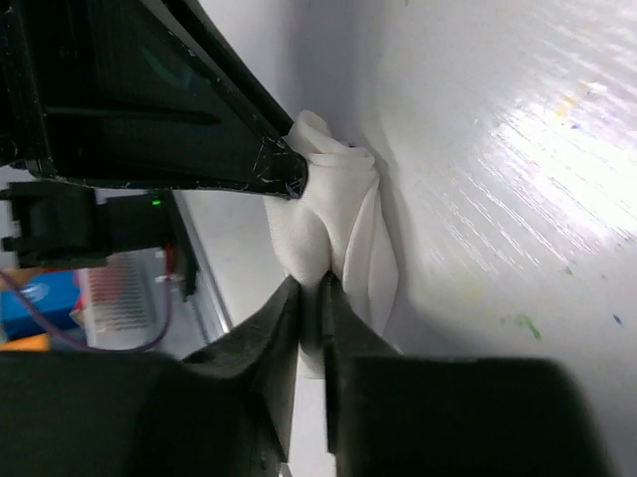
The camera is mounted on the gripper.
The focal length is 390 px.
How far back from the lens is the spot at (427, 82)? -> Around 0.113 metres
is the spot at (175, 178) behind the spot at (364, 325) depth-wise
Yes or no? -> Yes
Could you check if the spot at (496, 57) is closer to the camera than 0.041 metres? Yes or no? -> No
